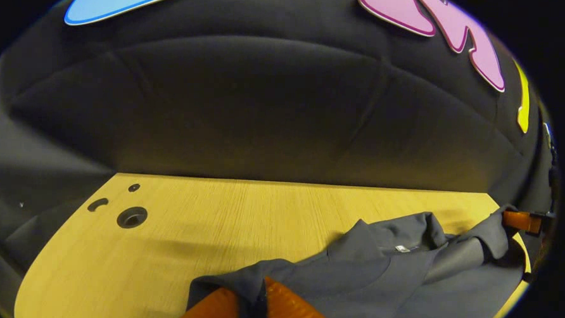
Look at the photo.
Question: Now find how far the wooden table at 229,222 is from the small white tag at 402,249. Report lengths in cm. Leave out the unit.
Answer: 25.3

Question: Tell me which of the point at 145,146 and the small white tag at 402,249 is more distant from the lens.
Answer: point at 145,146

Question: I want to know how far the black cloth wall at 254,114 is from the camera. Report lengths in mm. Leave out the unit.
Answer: 258

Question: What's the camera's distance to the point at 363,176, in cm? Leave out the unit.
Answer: 34.7

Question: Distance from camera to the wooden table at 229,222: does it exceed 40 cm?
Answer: no

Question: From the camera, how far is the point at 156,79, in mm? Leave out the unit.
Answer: 204

